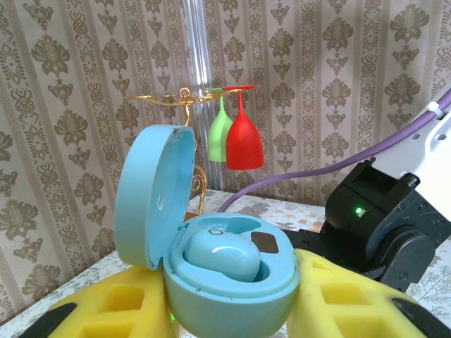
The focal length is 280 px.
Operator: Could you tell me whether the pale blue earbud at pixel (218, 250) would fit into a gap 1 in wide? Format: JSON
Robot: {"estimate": true}
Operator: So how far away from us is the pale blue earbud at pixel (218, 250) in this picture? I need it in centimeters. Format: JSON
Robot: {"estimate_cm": 7.2}
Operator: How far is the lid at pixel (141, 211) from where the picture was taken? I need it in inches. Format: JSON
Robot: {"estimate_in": 2.3}
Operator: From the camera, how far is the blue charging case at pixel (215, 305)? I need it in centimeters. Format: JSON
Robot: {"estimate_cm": 6.2}
